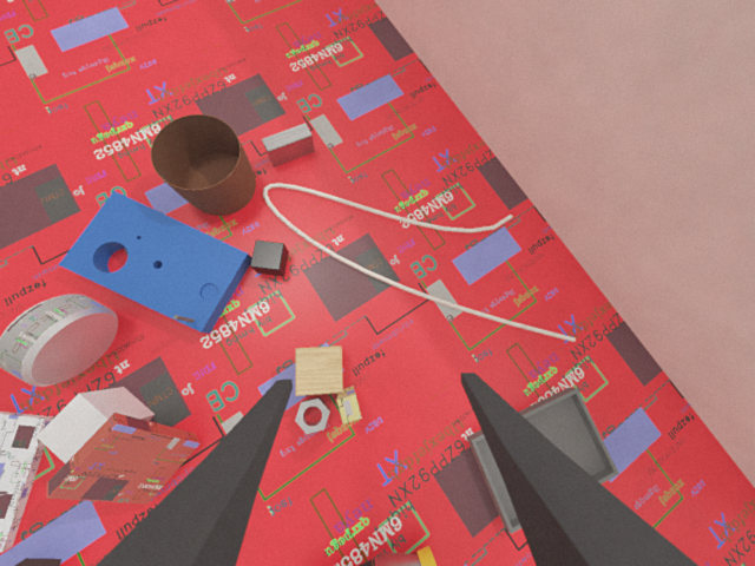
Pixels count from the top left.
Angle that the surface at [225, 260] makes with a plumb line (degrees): 90
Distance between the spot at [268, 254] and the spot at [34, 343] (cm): 20.6
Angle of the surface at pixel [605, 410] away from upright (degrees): 90
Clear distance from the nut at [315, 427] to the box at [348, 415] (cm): 1.4
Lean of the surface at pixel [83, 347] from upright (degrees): 0
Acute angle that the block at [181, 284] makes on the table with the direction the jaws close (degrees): 27
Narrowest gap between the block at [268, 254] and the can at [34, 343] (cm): 14.2
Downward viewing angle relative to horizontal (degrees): 76
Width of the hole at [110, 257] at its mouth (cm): 3.6
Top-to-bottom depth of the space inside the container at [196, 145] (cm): 6.3
